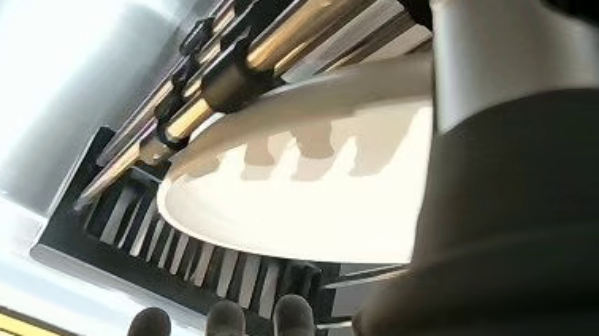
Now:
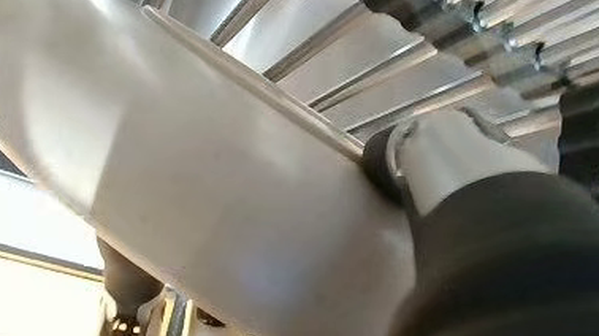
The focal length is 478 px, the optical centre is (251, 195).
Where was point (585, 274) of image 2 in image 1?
on the gripper
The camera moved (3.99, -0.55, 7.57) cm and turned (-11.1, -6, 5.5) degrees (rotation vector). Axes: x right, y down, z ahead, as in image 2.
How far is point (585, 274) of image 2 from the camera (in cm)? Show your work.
In image 1: it moves with the camera, so can't triangulate
Depth: about 4.8 cm
